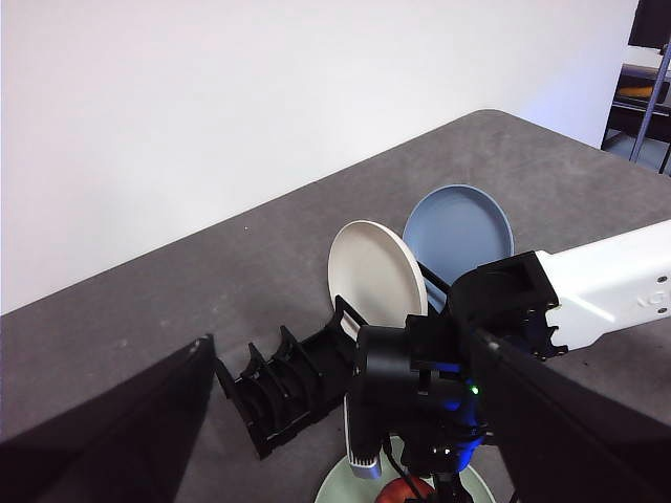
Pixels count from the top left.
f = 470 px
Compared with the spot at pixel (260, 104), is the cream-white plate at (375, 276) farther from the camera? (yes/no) No
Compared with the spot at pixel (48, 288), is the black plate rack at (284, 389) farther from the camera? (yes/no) No
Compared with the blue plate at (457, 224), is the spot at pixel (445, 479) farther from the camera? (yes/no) No
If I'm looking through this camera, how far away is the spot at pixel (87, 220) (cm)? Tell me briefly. From where the picture was taken, the spot at pixel (87, 220) is about 82.8 cm away.
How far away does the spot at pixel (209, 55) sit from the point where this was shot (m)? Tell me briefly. From where the picture was taken, the spot at pixel (209, 55) is about 0.790 m away.
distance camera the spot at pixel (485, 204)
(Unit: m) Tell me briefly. The camera is separated from the spot at pixel (485, 204) by 0.686 m.
